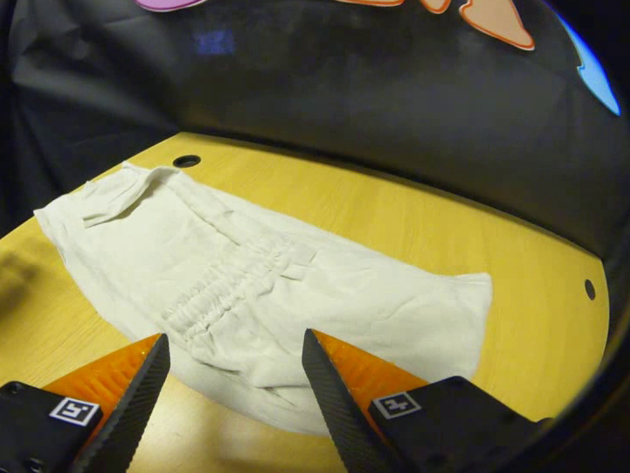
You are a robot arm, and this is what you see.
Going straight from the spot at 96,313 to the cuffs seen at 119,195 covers 22.6 centimetres.
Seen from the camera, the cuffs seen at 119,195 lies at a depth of 34.3 centimetres.
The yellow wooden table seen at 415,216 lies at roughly 43.8 centimetres from the camera.
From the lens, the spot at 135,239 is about 28.0 centimetres away.
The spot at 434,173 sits 48.4 centimetres from the camera.
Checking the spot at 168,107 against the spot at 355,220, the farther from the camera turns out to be the spot at 168,107.
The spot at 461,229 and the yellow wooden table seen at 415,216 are 9.1 centimetres apart.
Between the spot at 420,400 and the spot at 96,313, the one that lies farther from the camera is the spot at 96,313.
